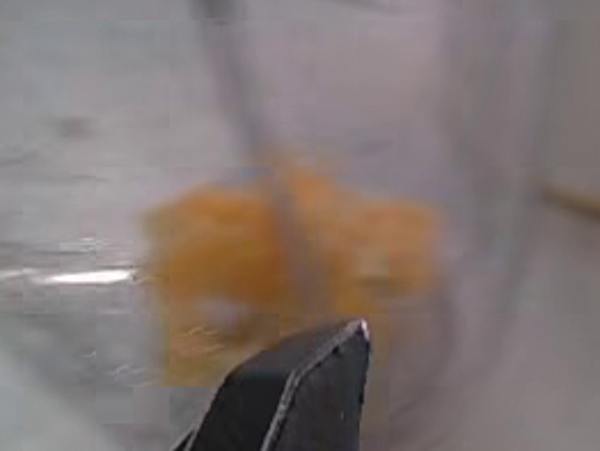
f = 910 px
Measured from the camera, point (344, 367) is 91 mm away.
The real-world distance between point (294, 438) and point (225, 413) is approximately 6 mm.
Relative to the camera, point (225, 413) sits at a depth of 74 mm.
Point (296, 378) is at a depth of 78 mm.
From the viewpoint of this photo, point (294, 438) is 74 mm away.
Point (296, 378) and point (344, 367) sit about 14 mm from each other.
